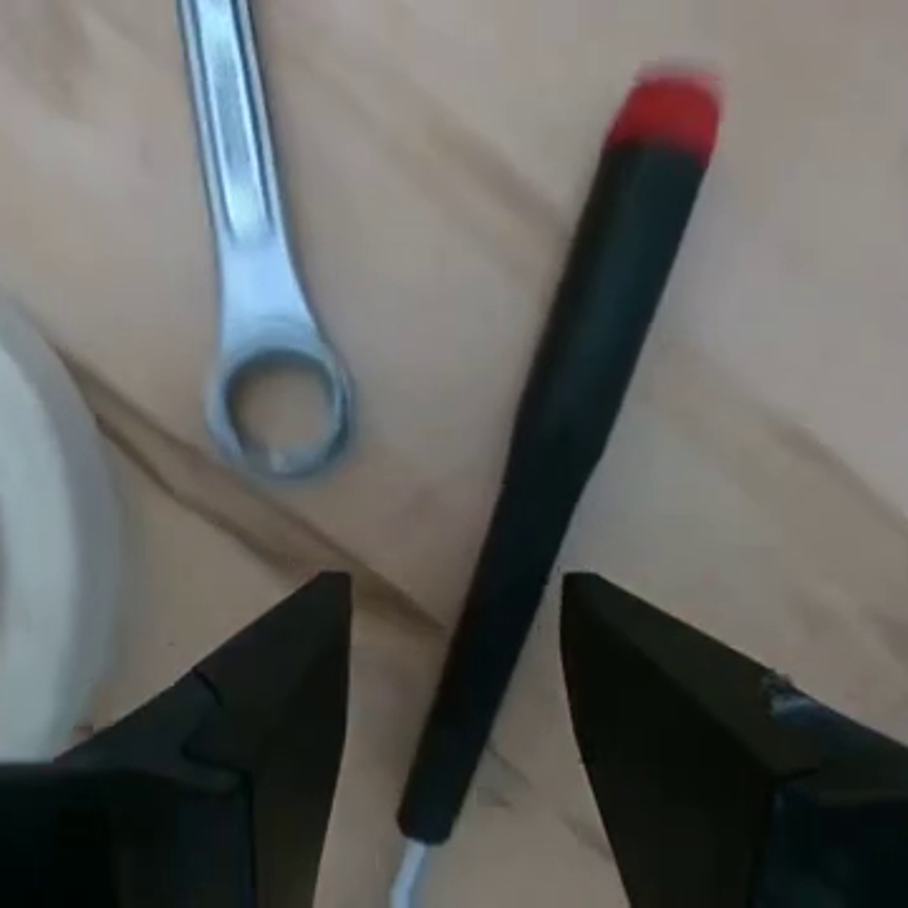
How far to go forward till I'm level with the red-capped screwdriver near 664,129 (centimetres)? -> approx. 2.0 centimeters
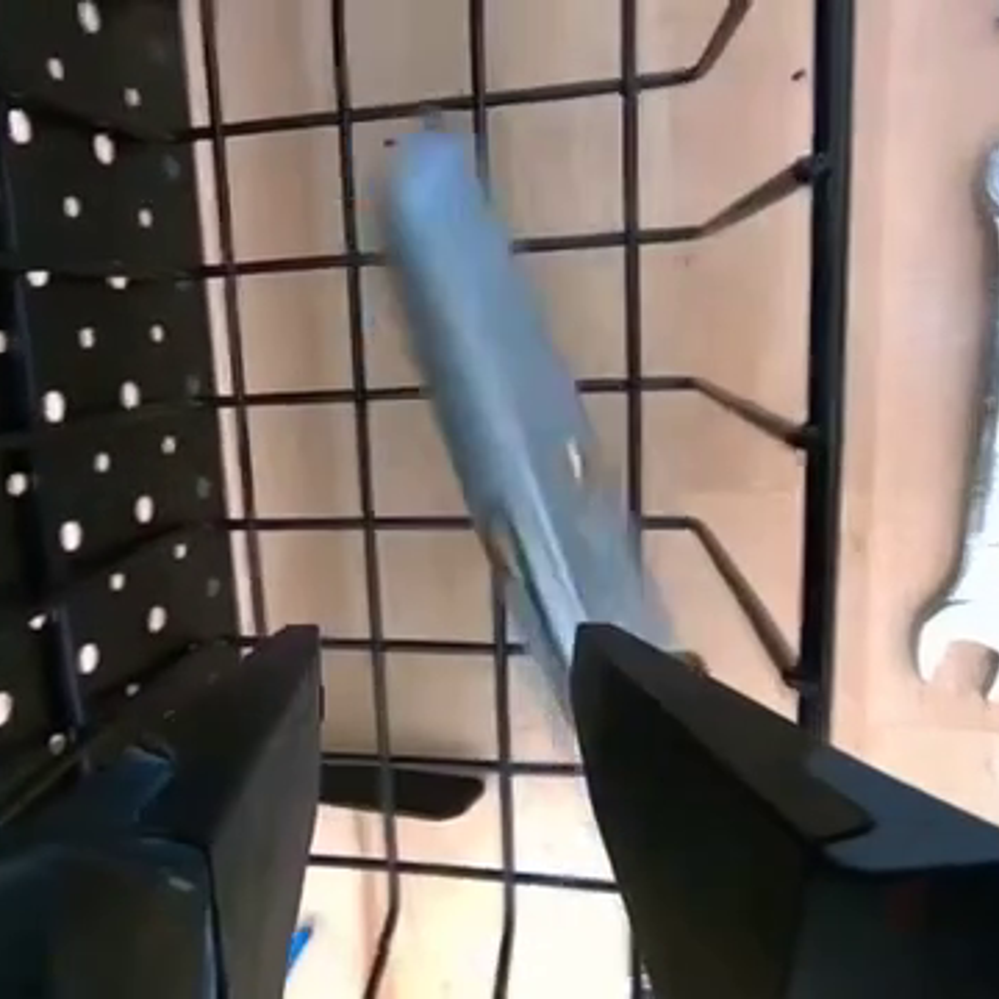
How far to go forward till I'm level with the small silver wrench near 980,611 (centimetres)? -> approx. 8.3 centimeters
